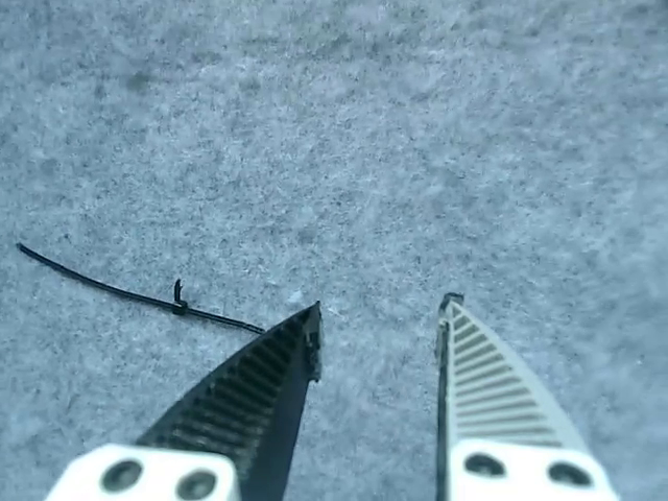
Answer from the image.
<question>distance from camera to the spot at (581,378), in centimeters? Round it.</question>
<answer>15 centimeters</answer>
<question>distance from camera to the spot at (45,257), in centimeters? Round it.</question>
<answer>19 centimeters</answer>
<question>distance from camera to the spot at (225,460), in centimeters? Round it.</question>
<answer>8 centimeters</answer>
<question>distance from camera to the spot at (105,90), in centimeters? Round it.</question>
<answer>18 centimeters</answer>
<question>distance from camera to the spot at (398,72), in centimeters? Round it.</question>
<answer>16 centimeters</answer>
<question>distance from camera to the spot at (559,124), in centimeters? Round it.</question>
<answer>15 centimeters</answer>
